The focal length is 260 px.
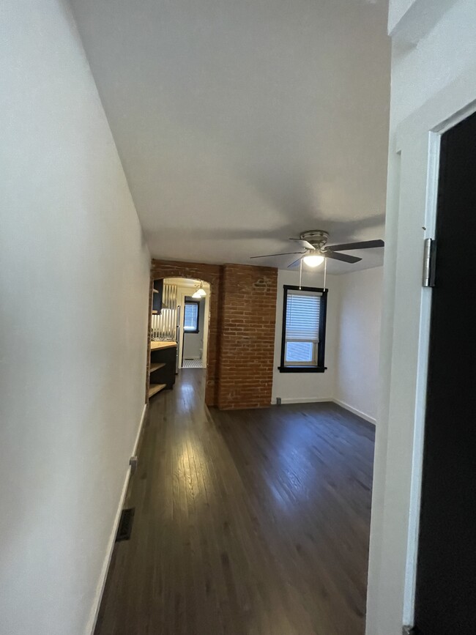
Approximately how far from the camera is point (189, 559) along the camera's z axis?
1716mm

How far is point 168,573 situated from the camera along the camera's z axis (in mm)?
1613

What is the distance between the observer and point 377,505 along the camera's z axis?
64 centimetres

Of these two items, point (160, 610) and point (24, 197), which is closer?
point (24, 197)

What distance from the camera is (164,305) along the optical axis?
711 cm

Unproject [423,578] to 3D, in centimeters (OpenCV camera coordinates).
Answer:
(37, 52, 52)

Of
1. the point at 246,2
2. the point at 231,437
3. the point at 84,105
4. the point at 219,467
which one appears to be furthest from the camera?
the point at 231,437

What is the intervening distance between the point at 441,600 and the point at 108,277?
5.39 feet

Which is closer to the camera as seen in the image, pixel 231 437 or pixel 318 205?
pixel 318 205

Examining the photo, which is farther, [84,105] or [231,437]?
[231,437]

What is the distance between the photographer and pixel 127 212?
1942 millimetres

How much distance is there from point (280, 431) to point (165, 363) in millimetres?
3026

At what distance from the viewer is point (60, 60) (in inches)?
29.6

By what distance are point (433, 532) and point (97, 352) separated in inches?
53.2

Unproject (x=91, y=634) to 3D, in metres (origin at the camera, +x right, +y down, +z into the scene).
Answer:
(-0.71, 1.53, 1.26)

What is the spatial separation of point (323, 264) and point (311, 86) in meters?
3.59

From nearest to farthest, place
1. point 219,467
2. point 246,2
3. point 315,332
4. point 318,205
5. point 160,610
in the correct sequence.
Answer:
point 246,2 → point 160,610 → point 318,205 → point 219,467 → point 315,332

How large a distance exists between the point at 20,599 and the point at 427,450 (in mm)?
1034

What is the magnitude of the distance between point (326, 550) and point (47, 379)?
2154mm

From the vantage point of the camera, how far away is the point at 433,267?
0.53m

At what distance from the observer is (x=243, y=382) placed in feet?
15.6

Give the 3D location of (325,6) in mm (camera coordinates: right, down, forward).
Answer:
(254, -904, 756)

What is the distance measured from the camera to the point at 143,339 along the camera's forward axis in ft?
12.6
